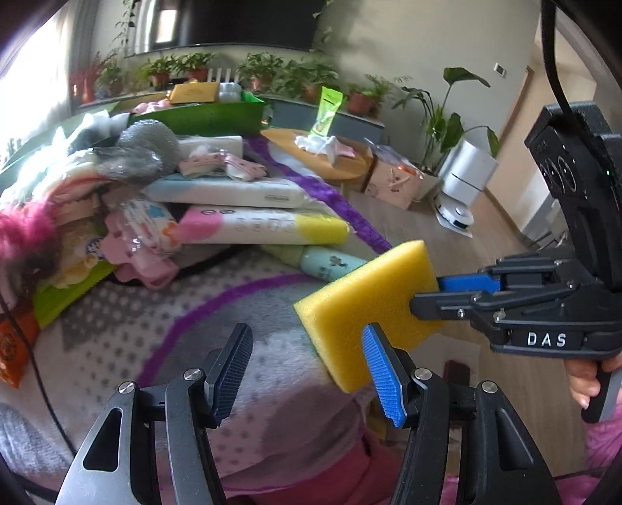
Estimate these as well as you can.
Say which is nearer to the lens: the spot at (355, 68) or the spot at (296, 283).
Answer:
spot at (296, 283)
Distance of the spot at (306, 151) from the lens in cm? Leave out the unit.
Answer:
65.8
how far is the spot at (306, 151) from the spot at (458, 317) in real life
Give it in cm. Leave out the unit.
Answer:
66.2
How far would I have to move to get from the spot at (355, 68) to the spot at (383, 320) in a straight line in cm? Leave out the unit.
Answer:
170.2
